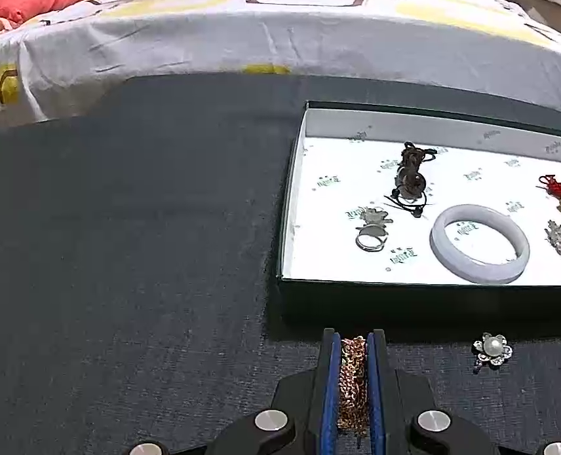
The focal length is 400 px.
Is there a green jewelry box in this image? yes
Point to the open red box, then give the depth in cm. The camera can't see the open red box from here.
